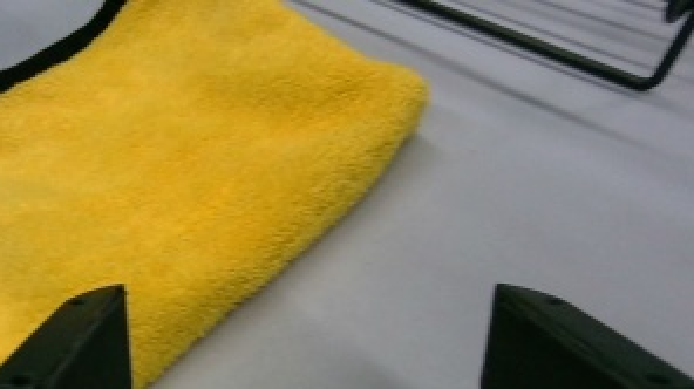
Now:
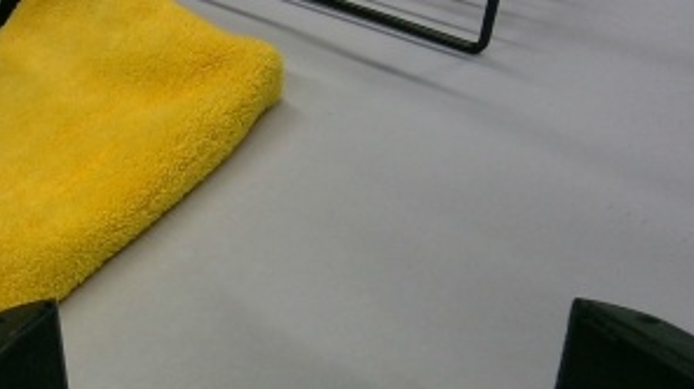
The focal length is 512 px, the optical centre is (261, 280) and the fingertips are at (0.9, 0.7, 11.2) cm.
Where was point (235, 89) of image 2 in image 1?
[379, 124]
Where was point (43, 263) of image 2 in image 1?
[167, 318]
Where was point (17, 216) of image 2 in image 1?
[137, 260]
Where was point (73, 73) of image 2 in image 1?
[185, 90]
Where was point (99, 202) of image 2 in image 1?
[228, 249]
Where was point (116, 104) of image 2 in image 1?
[235, 129]
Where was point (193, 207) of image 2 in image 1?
[321, 254]
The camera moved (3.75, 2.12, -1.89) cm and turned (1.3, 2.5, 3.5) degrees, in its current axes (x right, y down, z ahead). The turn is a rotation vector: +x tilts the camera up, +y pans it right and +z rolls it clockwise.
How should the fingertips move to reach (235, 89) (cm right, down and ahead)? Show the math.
Match in image 1: (379, 124)
Lens distortion: small
Corrected for the turn = (379, 124) rotated by (-1.3, -2.5, -3.5) degrees = (346, 132)
Shift in x = 346 − 235 = 111 px
Pixels from centre = 346 − 261 = 85 px
Depth = (focal length × move right − pixels from centre × move ahead) ÷ shift = (512 × 3.75 − 85 × (-1.89)) ÷ 111 = (1920 − (-160.65)) ÷ 111 = 2080.65 ÷ 111 = 18.7 cm
Right of the camera = (x − centre x) × depth ÷ focal length = (235 − 261) × 18.7 ÷ 512 = -0.9 cm
Down from the camera = (y − centre y) × depth ÷ focal length = (89 − 280) × 18.7 ÷ 512 = -7.0 cm
From the fingertips = (right, down, depth) − fingertips = (-0.9, -7.0, 18.7) − (0.9, 0.7, 11.2) = (-1.8, -7.7, 7.5) cm
Would closing now pinch that exact spot? no
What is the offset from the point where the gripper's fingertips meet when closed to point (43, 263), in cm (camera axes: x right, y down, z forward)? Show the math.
Match in image 1: (167, 318)
Lens distortion: small
Corrected for the turn = (167, 318) rotated by (-1.3, -2.5, -3.5) degrees = (146, 337)
Shift in x = 146 − 43 = 103 px
Pixels from centre = 146 − 261 = -115 px
Depth = (focal length × move right − pixels from centre × move ahead) ÷ shift = (512 × 3.75 − (-115) × (-1.89)) ÷ 103 = (1920 − 217.35) ÷ 103 = 1702.65 ÷ 103 = 16.5 cm
Right of the camera = (x − centre x) × depth ÷ focal length = (43 − 261) × 16.5 ÷ 512 = -7.0 cm
Down from the camera = (y − centre y) × depth ÷ focal length = (263 − 280) × 16.5 ÷ 512 = -0.5 cm
From the fingertips = (right, down, depth) − fingertips = (-7.0, -0.5, 16.5) − (0.9, 0.7, 11.2) = (-7.9, -1.2, 5.3) cm
Would closing now pinch that exact spot? no
